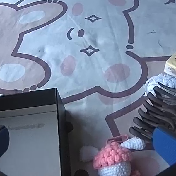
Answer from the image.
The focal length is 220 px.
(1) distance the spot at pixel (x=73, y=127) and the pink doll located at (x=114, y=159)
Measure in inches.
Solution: Approx. 3.4 in.
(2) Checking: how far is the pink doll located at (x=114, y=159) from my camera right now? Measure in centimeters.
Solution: Approx. 27.2 cm.
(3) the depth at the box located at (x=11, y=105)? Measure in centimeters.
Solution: Approx. 35.0 cm.
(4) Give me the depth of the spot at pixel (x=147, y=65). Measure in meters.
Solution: Approx. 0.376 m.
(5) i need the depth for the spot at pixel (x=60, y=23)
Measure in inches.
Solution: Approx. 18.4 in.
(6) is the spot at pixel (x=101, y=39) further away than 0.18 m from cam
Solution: Yes.
